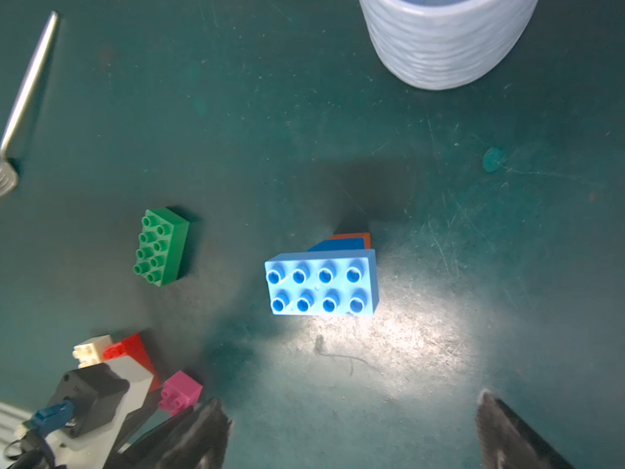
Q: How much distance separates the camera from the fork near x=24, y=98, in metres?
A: 0.314 m
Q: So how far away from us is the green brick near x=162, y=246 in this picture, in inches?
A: 10.8 in
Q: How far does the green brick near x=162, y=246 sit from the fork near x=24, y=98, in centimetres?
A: 23.6 cm
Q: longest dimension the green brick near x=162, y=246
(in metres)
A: 0.073 m
